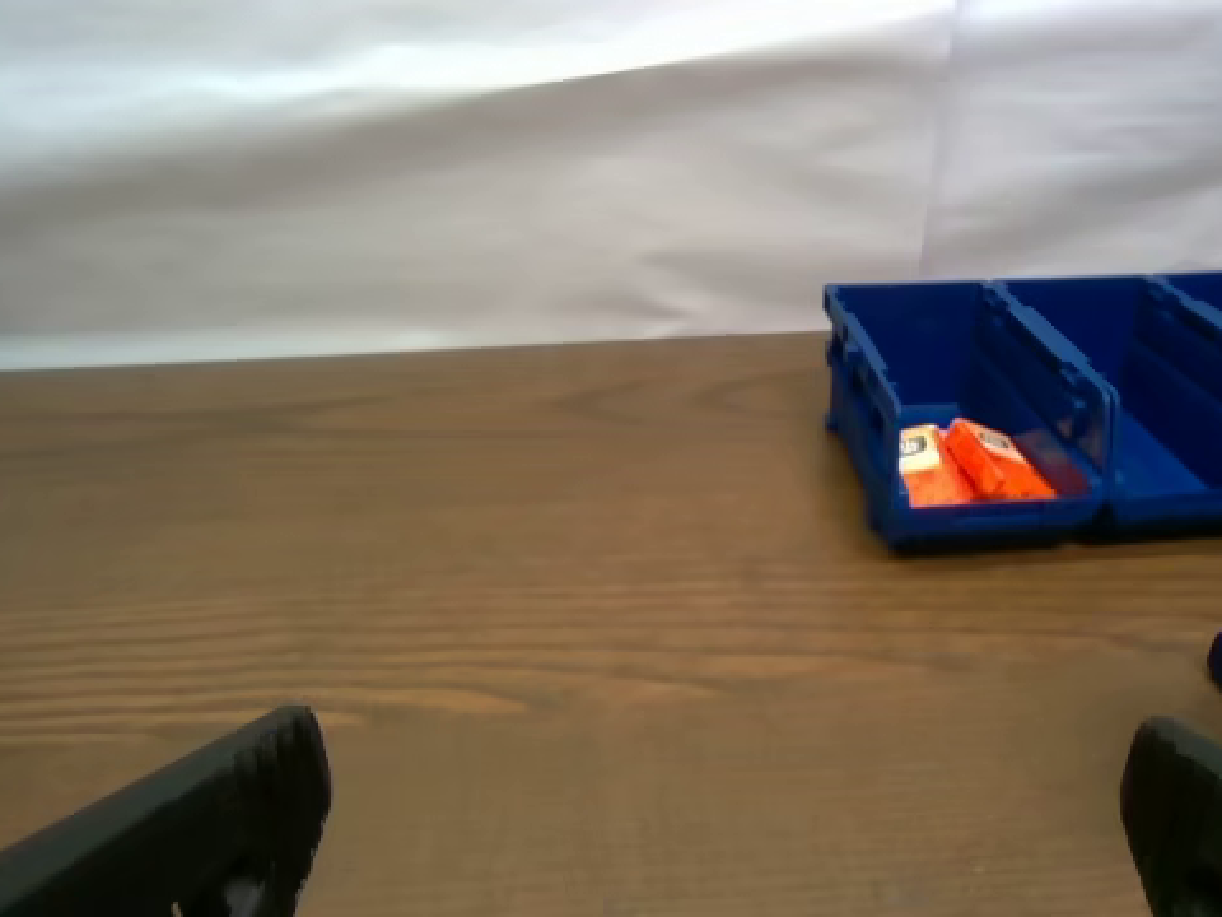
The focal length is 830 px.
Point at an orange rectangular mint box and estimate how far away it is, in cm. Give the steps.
Pixel: (989, 457)
Edges: (954, 422), (1021, 498)
Size in pixels = sqrt((1021 - 954)^2 + (498 - 422)^2) = 101 px
Physical size: about 4.8 cm
Depth = focal length * physical size / size in pixels = 830 * 4.8 / 101 = 39.4 cm
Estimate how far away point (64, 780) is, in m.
0.291
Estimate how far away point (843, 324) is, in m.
0.416
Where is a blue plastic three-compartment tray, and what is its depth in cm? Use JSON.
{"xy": [1220, 396], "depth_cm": 41.8}
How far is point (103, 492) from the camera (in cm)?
45.0
